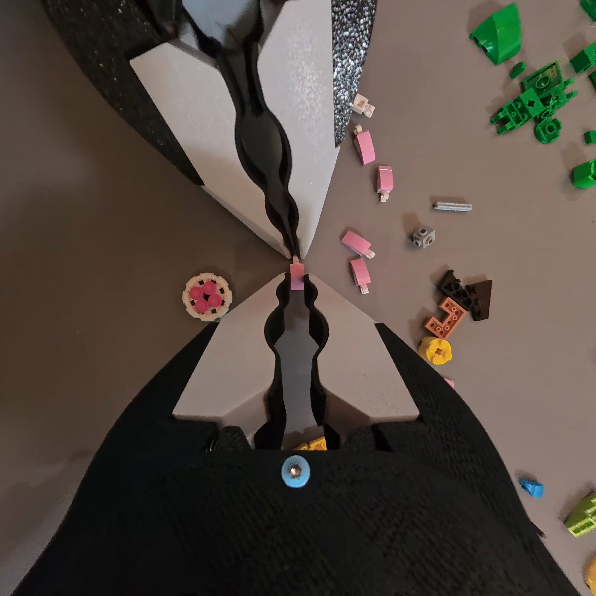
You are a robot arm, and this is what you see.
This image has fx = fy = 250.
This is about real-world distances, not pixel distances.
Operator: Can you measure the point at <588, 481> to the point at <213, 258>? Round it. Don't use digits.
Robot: Twenty-nine centimetres.
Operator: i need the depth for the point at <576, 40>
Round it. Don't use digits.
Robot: Sixteen centimetres.
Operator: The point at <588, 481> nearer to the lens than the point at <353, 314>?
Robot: Nope.
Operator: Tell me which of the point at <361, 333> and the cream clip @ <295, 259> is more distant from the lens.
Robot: The cream clip @ <295, 259>.
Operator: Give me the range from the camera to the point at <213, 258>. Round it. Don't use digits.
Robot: Fifteen centimetres.
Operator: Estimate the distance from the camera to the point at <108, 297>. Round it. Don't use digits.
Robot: Fifteen centimetres.
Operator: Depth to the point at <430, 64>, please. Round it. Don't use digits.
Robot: Sixteen centimetres.
